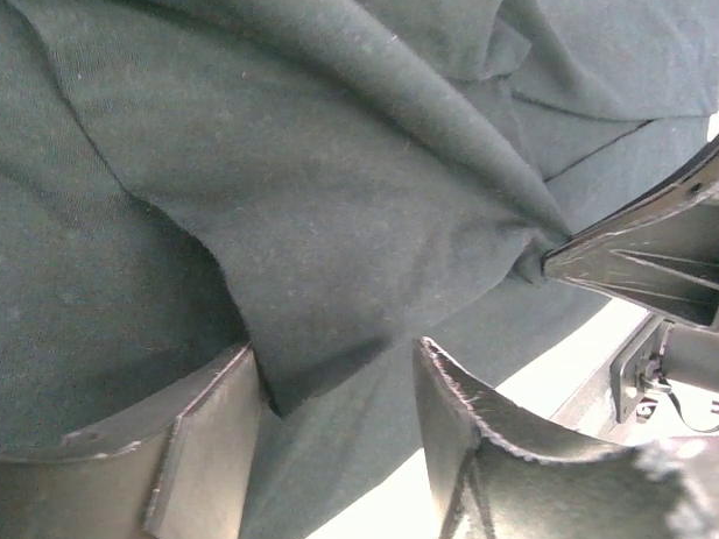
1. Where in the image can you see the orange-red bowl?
I'd need a view that shows the orange-red bowl, and this one doesn't.
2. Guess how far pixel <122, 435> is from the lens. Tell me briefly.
7.2 cm or so.
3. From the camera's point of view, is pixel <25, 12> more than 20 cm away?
No
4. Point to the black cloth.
<275, 162>
